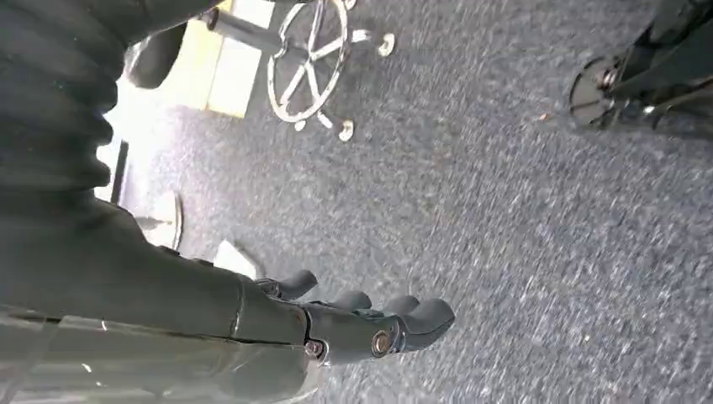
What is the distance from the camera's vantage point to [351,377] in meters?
0.802
